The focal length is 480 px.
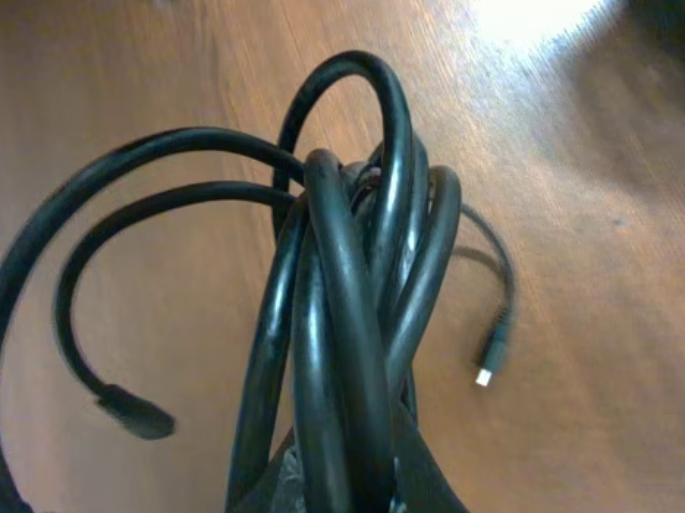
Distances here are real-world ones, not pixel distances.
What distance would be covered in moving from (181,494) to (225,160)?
0.28 metres

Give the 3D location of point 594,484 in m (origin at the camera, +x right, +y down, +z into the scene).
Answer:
(0.153, 0.138, 0.278)

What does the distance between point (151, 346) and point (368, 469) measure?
0.40 meters

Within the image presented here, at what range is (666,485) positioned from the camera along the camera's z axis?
26.4 cm

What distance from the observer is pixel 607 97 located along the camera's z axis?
0.31 m

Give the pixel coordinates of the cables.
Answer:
(349, 257)

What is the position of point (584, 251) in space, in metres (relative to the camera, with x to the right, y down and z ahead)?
(0.158, -0.003, 0.302)

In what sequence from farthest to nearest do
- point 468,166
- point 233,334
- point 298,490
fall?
point 233,334 → point 468,166 → point 298,490

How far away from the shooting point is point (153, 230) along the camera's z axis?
0.45 metres

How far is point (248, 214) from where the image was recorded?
408 mm

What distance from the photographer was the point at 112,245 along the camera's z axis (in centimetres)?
46.6

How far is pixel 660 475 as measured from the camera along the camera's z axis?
0.27 m

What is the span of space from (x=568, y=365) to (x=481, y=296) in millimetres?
69

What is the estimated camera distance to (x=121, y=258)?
45.8cm

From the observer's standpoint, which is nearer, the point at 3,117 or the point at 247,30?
the point at 247,30

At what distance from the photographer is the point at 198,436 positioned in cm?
39.3

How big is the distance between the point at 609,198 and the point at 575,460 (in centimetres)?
16.7

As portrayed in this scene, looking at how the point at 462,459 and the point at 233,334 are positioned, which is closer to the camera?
the point at 462,459
